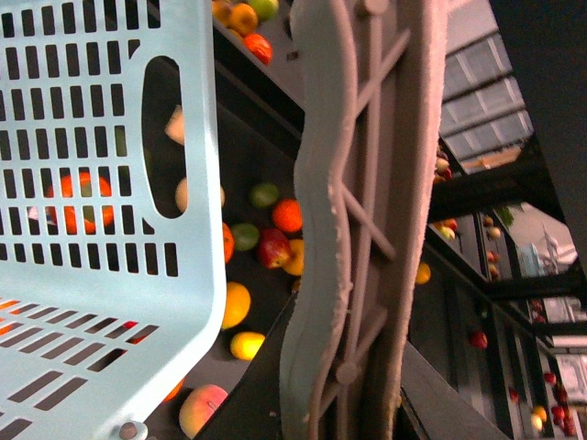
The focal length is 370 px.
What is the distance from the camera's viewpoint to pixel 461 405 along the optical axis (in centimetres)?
6.4

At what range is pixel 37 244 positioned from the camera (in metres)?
0.272

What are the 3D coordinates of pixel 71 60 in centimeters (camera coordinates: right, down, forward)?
(-15.0, -11.1, 24.6)

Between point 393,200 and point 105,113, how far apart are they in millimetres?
241

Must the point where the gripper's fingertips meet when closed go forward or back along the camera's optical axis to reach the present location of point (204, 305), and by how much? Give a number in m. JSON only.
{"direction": "forward", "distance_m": 0.139}

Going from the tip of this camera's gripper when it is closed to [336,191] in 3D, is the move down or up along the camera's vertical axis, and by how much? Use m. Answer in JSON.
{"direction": "up", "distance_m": 0.027}

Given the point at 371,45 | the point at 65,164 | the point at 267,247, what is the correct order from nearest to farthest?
the point at 371,45 → the point at 65,164 → the point at 267,247

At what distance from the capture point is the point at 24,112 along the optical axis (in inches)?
10.03

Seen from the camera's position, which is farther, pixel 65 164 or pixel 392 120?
pixel 65 164

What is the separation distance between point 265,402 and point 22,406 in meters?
0.172

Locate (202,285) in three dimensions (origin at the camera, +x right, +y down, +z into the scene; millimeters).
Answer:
(-60, 42, 245)

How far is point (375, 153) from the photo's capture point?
0.064 metres

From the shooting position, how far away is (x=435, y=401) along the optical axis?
0.211 ft

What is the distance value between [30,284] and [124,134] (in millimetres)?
136

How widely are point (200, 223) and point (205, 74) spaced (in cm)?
9.1

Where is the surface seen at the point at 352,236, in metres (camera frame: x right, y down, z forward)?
(0.011, 0.002, 0.064)

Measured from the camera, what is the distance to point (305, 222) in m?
0.067

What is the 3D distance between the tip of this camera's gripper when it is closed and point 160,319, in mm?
171

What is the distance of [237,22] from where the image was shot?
85.6cm

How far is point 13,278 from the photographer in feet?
0.898

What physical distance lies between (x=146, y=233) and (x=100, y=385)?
0.334ft

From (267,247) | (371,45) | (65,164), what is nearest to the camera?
(371,45)

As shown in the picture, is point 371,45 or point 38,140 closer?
point 371,45

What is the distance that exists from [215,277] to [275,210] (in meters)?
0.588

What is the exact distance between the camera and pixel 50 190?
26.4cm

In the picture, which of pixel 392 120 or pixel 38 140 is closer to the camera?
pixel 392 120

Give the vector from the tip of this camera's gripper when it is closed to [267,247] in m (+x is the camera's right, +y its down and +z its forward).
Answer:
(-0.060, 0.027, 0.641)
